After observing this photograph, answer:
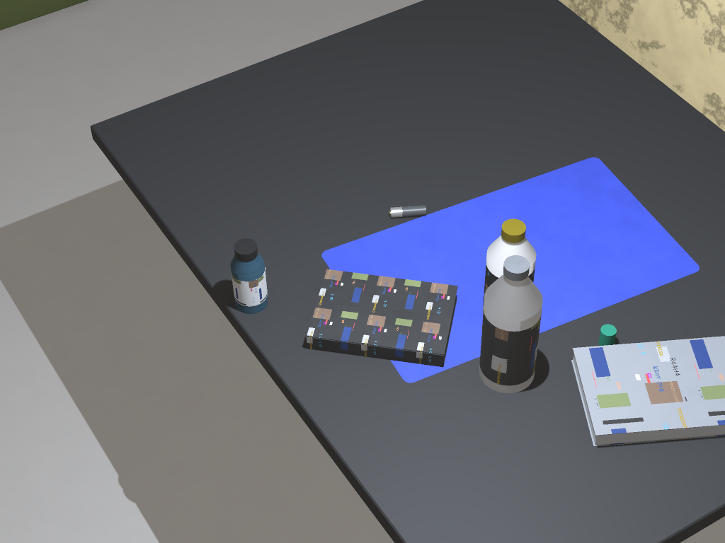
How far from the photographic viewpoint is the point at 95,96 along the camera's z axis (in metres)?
3.158

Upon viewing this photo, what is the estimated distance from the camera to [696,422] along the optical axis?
1.643 metres

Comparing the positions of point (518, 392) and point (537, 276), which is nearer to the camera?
point (518, 392)

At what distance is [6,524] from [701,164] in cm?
130.0

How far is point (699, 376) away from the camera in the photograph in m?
1.693

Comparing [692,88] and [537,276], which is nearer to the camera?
[537,276]

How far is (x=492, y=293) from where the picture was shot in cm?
162.2

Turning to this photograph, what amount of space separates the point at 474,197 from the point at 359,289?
10.28 inches

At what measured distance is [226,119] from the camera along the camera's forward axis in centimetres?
209.1

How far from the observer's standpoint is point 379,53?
2.202 meters

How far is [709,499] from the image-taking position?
159.3 centimetres

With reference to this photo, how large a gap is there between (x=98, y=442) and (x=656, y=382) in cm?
115.3

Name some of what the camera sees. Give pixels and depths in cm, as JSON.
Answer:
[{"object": "book", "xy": [382, 317], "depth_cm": 176.8}, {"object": "cylinder", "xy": [607, 335], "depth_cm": 173.9}]

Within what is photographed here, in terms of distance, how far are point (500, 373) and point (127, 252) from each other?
1.304m

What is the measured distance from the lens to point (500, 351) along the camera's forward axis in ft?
5.432

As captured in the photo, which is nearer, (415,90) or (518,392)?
(518,392)

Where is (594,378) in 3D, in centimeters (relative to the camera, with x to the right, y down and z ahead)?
(28.7, 13.3, 169.3)

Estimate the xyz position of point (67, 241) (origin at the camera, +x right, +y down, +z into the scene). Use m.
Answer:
(-0.609, -0.062, 2.824)
